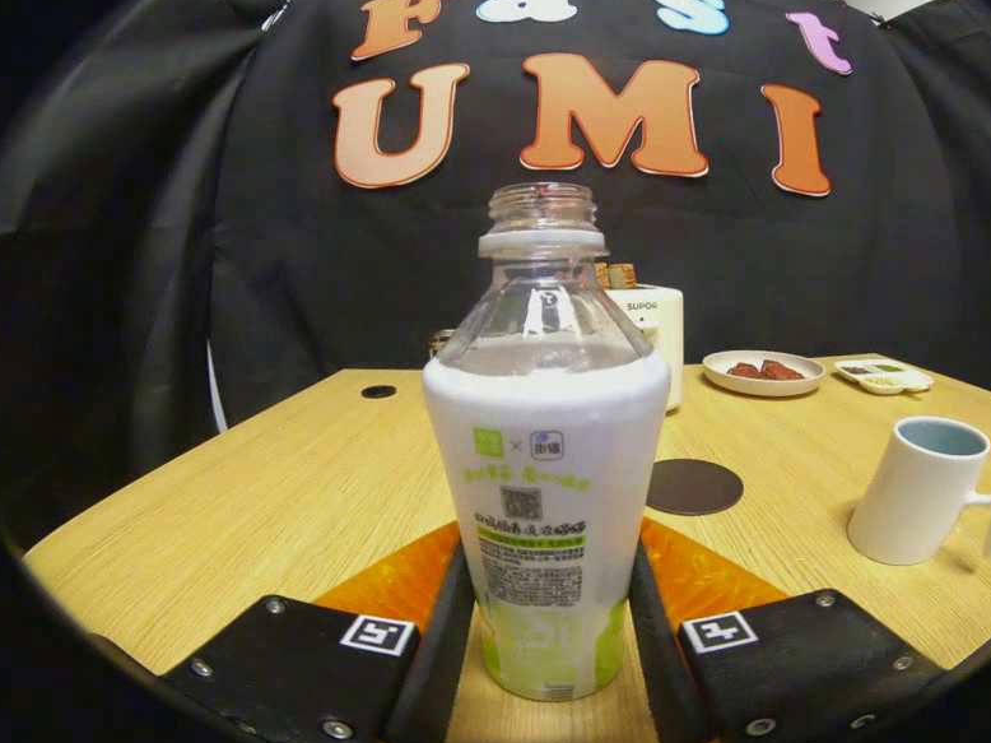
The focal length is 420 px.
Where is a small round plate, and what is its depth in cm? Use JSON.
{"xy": [741, 358], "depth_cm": 63.0}
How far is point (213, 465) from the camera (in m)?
0.293
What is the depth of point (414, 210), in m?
0.673
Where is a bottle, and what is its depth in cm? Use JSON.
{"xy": [544, 377], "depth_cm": 8.1}
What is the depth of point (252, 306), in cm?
66.7
